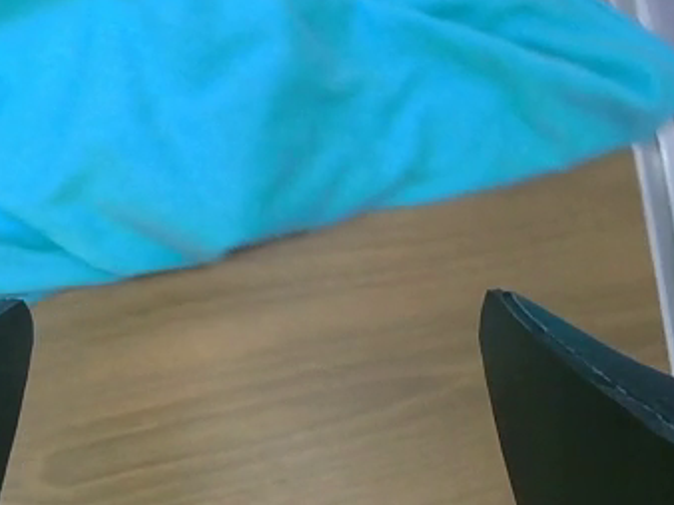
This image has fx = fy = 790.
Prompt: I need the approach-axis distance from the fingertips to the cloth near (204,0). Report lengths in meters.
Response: 0.169m in the pointing direction.

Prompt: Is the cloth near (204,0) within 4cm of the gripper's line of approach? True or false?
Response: false

